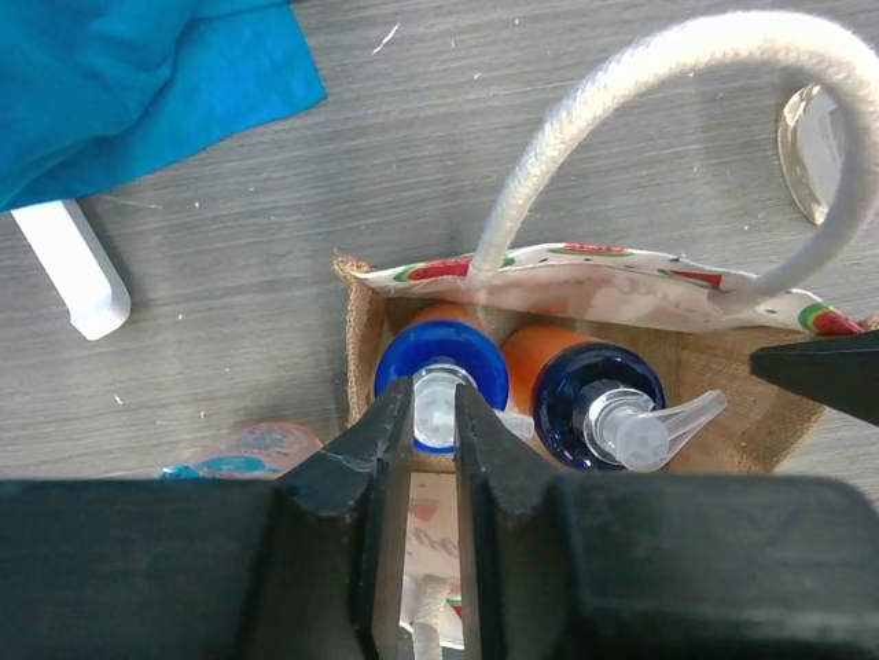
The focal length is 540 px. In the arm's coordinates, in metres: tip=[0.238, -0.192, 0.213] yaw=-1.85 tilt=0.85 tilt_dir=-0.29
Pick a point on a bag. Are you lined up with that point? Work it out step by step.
Bag: at (691, 316)
Going straight down, the gripper lands at: (430, 379)
Error right in the image ≈ 0.140 m
Error up in the image ≈ 0.023 m
Image right, in the arm's axes = (cos(yaw), sin(yaw)) = (cos(-1.85), sin(-1.85)) = (-0.276, -0.961)
Image up, in the arm's axes = (-sin(yaw), cos(yaw)) = (0.961, -0.276)
Move = error right × image right + error up × image up = 0.140 × (-0.276, -0.961) + 0.023 × (0.961, -0.276) = (-0.017, -0.141) m
Target = tip + move = (0.238, -0.192) + (-0.017, -0.141) = (0.221, -0.333) m
Length of the move = √((-0.017)² + (-0.141)²) = 0.142 m
Lined up (within 0.02 m)? 0.142 ≥ 0.02, so no
